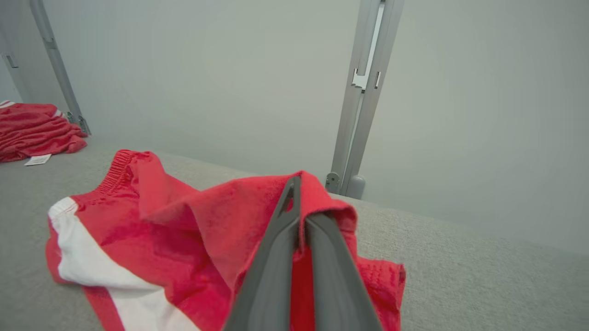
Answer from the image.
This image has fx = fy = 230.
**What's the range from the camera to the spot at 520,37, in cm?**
About 38.7 centimeters from the camera.

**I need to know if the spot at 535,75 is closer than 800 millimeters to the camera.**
Yes

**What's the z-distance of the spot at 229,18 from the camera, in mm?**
The depth is 519 millimeters.

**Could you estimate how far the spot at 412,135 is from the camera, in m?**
It's about 0.523 meters away.

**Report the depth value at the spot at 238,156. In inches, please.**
It's 27.3 inches away.

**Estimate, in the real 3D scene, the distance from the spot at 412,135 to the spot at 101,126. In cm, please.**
Close to 105.0 centimeters.

